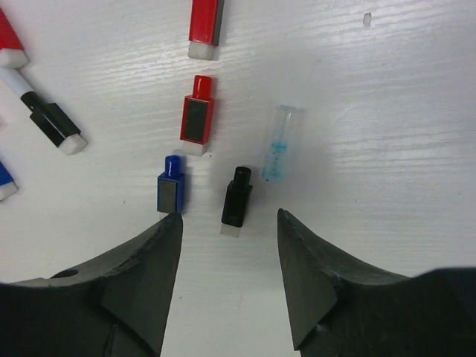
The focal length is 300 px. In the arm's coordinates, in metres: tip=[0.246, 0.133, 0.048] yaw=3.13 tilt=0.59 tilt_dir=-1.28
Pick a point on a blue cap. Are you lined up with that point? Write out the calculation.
Blue cap: pixel (172, 161)
Going straight down, the gripper lands at: (235, 206)
Offset right in the picture ~ -0.034 m
Offset up in the picture ~ 0.025 m
Picture right, in the arm's axes = (cos(yaw), sin(yaw)) = (cos(3.13), sin(3.13)) = (-1.000, 0.012)
Picture up, in the arm's axes = (-sin(yaw), cos(yaw)) = (-0.012, -1.000)
Move = offset right * picture right + offset up * picture up = -0.034 * (-1.000, 0.012) + 0.025 * (-0.012, -1.000) = (0.034, -0.025) m
New position = tip + move = (0.246, 0.133) + (0.034, -0.025) = (0.280, 0.108) m
Distance to move = sqrt(0.034**2 + (-0.025)**2) = 0.042 m
Lined up (within 0.02 m)? 0.042 >= 0.02, so no
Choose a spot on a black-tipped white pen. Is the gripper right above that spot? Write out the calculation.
Black-tipped white pen: pixel (48, 117)
Going straight down, the gripper lands at: (235, 206)
Offset right in the picture ~ -0.106 m
Offset up in the picture ~ 0.049 m
Picture right, in the arm's axes = (cos(yaw), sin(yaw)) = (cos(3.13), sin(3.13)) = (-1.000, 0.012)
Picture up, in the arm's axes = (-sin(yaw), cos(yaw)) = (-0.012, -1.000)
Move = offset right * picture right + offset up * picture up = -0.106 * (-1.000, 0.012) + 0.049 * (-0.012, -1.000) = (0.105, -0.050) m
New position = tip + move = (0.246, 0.133) + (0.105, -0.050) = (0.351, 0.083) m
Distance to move = sqrt(0.105**2 + (-0.050)**2) = 0.116 m
Lined up (within 0.02 m)? 0.116 >= 0.02, so no
